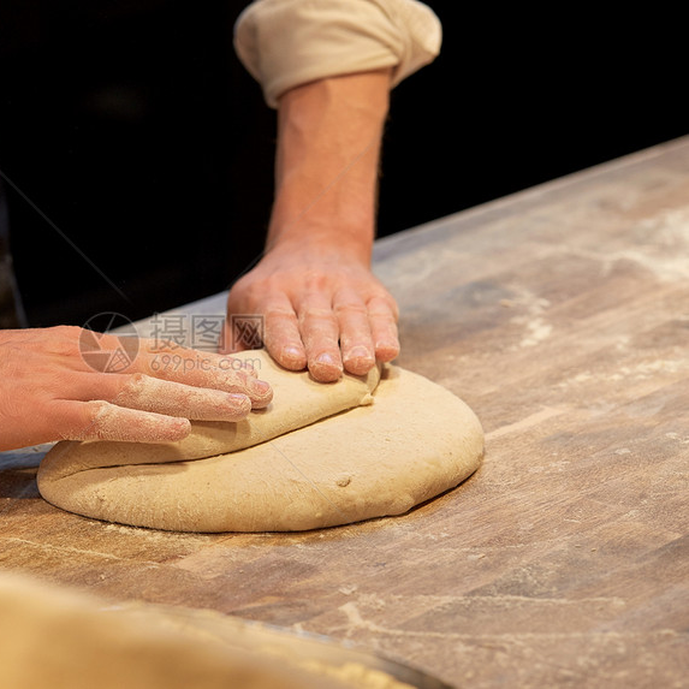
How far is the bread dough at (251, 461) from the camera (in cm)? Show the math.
Edges: (46, 453), (483, 453)
Physical size ≈ 22.5 cm
Apparent size = 483 − 46 = 437 px
Focal length ≈ 3070 px
Depth = focal length × physical size / apparent size = 3070 × 22.5 / 437 = 158.1 cm
